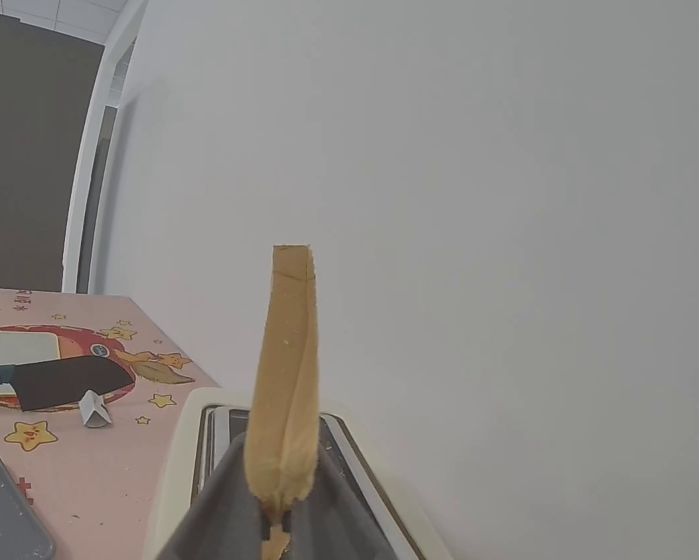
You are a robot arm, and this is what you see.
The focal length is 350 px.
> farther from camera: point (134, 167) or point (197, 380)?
Point (134, 167).
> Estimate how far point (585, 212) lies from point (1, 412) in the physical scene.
25.9 inches.
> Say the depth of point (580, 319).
9.8 inches.
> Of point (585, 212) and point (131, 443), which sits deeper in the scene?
Point (131, 443).
